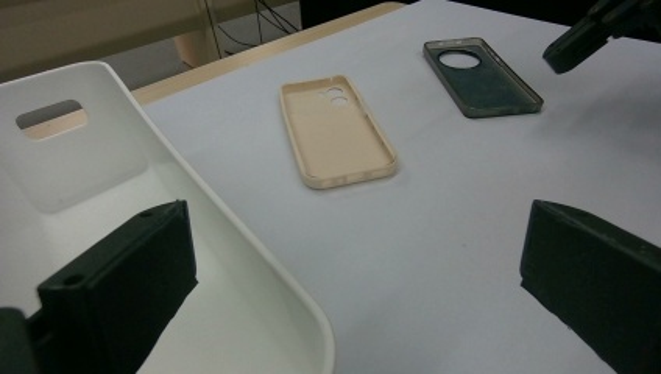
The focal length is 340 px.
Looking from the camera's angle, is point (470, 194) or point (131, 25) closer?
point (470, 194)

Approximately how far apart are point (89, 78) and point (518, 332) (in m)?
0.321

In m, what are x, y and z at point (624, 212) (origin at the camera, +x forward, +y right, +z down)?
(0.243, 0.213, 0.018)

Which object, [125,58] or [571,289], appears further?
[125,58]

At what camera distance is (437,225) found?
0.241m

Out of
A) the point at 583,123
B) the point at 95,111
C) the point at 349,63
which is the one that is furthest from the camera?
the point at 349,63

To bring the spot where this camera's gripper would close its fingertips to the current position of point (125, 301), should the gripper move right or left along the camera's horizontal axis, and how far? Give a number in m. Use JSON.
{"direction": "left", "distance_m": 0.048}

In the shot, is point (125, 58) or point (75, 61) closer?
point (75, 61)

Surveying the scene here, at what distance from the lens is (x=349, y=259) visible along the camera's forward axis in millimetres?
222

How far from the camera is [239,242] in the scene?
13.4cm

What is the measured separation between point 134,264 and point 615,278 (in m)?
0.093

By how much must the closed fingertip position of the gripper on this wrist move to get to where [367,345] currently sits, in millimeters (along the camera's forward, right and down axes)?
(67, 10, 77)

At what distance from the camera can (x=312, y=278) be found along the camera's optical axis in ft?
0.695

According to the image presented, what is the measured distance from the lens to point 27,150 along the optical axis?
0.780 ft

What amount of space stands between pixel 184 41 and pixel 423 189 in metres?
2.043

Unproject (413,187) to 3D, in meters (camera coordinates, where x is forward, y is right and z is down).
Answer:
(0.269, 0.066, 0.000)

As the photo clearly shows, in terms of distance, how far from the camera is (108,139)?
0.268 metres

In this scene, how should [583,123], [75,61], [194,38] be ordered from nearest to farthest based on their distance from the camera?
[583,123]
[75,61]
[194,38]

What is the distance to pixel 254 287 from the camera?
162 millimetres

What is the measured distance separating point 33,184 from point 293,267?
0.208 metres

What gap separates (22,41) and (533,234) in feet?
5.814

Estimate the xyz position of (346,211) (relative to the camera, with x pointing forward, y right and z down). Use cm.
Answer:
(25.4, 1.2, 1.8)

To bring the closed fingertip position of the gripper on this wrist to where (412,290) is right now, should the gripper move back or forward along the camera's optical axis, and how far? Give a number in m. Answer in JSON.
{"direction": "forward", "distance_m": 0.090}

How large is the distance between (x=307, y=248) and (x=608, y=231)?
0.584 ft

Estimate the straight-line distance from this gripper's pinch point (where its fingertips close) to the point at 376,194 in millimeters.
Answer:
154

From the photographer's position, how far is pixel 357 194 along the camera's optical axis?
0.266m

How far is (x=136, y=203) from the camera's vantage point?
0.267 meters
